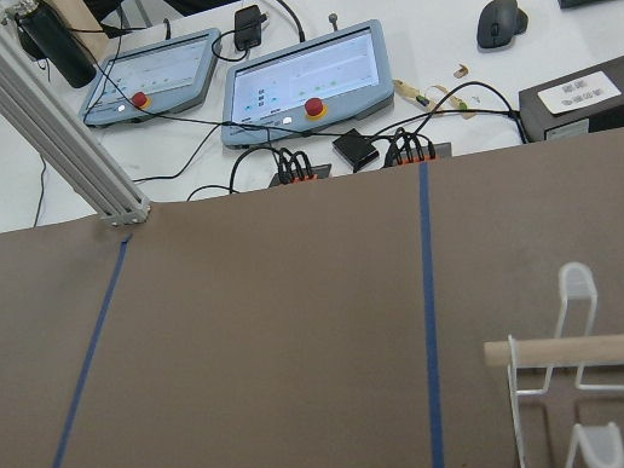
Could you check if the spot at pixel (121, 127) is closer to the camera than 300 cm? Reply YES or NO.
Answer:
YES
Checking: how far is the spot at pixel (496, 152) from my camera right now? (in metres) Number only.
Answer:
0.632
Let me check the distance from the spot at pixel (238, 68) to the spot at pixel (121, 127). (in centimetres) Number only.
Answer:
27.3
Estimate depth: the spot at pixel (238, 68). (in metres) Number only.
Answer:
1.039
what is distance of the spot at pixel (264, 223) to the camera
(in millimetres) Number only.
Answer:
685
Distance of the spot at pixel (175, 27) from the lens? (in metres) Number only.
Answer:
1.269
